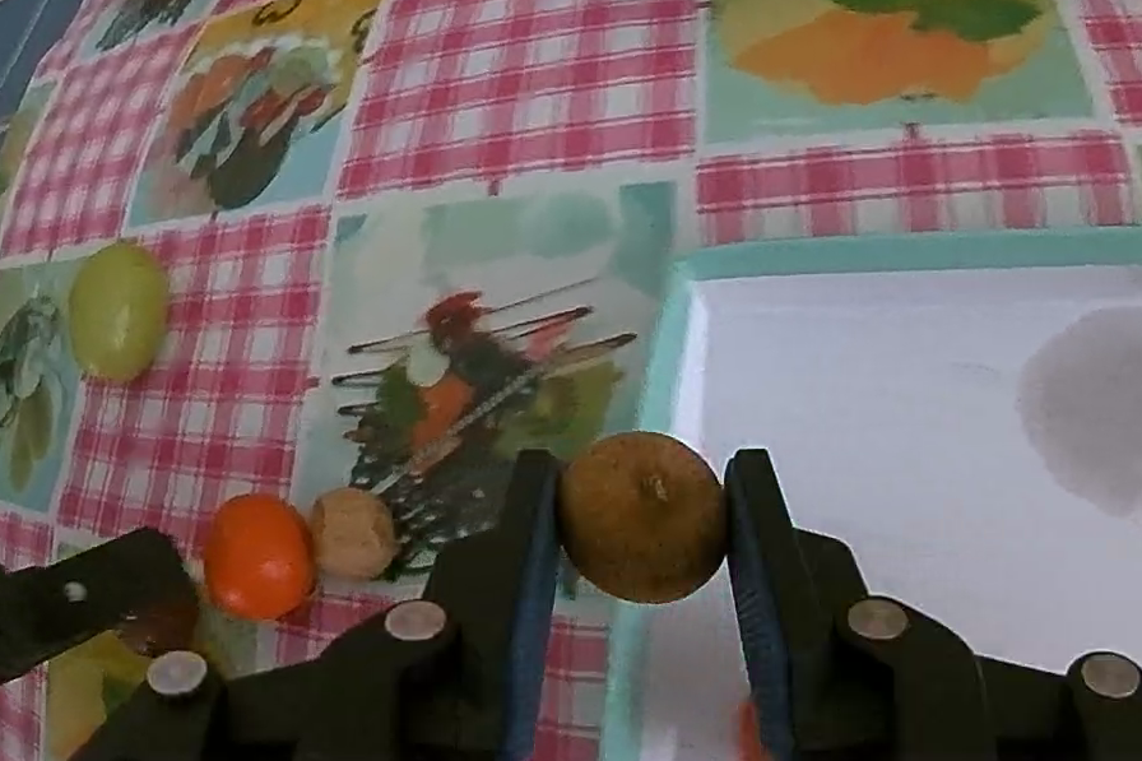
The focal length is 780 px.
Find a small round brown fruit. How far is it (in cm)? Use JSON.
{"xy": [640, 499], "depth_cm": 10.3}
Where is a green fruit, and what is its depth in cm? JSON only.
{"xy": [116, 291], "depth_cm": 22.7}
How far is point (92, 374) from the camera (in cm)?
22.8
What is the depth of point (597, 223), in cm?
21.8
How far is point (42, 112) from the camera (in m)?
0.35
